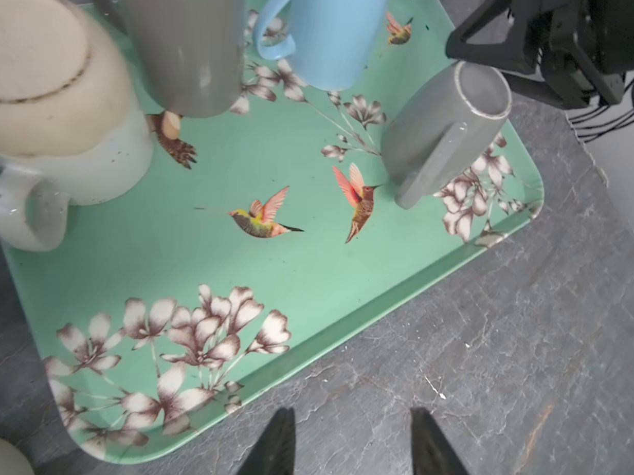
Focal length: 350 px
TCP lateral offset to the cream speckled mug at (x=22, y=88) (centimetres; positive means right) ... -15
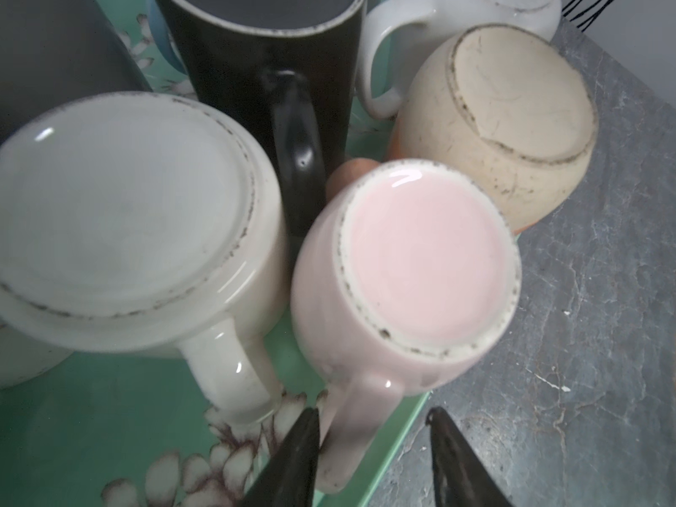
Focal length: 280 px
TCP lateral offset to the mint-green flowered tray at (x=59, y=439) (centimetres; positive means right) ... -14
